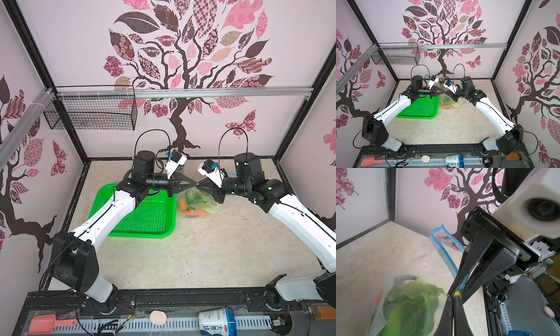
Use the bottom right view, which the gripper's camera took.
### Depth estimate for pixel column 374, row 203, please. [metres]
0.567

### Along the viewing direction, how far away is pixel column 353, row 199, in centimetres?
45.7

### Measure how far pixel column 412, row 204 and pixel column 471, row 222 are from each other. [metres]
0.660

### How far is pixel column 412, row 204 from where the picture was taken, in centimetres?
64.8

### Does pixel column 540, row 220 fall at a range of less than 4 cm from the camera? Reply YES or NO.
NO

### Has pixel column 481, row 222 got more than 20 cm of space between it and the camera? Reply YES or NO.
NO

